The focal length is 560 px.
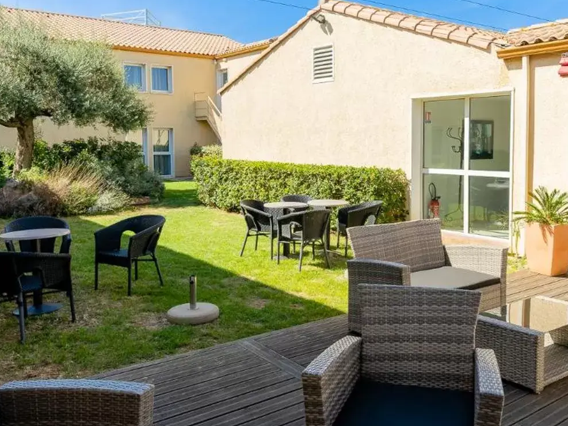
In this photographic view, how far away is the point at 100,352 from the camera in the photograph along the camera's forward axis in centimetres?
490

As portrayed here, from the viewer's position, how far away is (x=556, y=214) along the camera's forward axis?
6871 millimetres

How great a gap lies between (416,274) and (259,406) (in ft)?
6.60

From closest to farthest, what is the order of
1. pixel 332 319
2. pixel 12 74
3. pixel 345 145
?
1. pixel 332 319
2. pixel 345 145
3. pixel 12 74

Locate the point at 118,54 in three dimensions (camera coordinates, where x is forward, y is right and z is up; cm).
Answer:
(2270, -648, 629)

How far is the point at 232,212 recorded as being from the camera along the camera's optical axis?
13829 millimetres

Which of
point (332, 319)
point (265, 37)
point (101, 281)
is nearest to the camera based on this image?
point (332, 319)

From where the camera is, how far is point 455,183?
30.5 feet

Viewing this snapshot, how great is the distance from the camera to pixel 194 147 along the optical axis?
24224 mm

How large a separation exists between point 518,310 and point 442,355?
210cm

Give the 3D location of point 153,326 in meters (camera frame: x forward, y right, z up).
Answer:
(5.57, -1.21, -1.06)

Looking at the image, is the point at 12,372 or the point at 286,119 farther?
the point at 286,119

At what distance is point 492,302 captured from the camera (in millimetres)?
4964

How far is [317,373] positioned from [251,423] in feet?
4.41

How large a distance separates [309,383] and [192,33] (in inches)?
1118

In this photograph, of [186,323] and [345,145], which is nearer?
[186,323]

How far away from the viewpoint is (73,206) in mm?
13595

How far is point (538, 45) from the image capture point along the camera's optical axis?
292 inches

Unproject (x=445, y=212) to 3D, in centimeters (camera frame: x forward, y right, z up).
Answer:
(956, 282, 2)

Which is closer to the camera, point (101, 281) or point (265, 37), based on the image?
point (101, 281)

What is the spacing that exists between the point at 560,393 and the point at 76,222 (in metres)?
10.8

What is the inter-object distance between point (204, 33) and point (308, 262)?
77.3 ft

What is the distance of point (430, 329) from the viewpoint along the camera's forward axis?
2.79 metres
